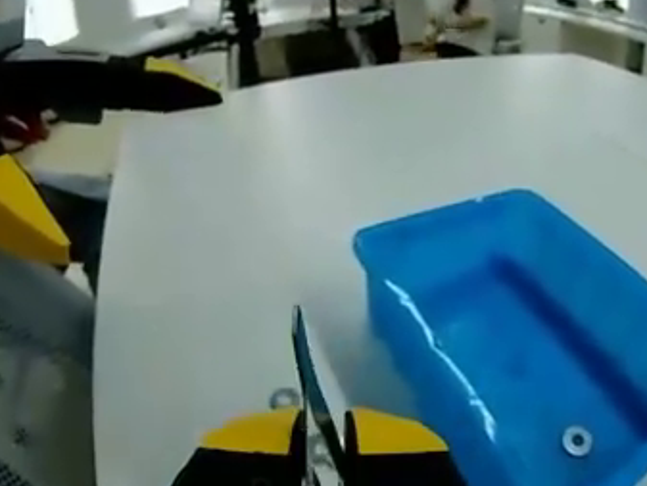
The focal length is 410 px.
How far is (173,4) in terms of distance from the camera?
11.169 feet

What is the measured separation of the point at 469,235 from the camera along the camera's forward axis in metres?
0.229

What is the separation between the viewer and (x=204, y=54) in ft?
1.907

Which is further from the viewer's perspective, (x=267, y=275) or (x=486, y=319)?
(x=267, y=275)

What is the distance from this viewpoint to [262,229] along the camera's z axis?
310 mm

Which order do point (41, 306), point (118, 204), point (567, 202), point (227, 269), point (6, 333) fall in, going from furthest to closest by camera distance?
point (118, 204), point (567, 202), point (227, 269), point (41, 306), point (6, 333)

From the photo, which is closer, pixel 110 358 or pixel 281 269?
pixel 110 358

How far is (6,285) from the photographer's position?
0.612 feet

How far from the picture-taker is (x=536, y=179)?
0.342m

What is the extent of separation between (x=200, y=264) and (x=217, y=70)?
420mm

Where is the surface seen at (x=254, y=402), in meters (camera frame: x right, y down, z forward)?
(-0.034, 0.079, 0.188)

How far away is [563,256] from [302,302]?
15.6 cm

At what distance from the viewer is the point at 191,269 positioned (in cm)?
27.4

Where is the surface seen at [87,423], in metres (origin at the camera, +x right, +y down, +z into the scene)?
(-0.132, 0.105, 0.186)

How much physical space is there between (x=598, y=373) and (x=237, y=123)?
1.620 feet

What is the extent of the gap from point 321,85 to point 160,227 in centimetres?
43.3

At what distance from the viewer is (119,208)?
357 millimetres

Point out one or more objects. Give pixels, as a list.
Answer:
- tweezers (300, 367)
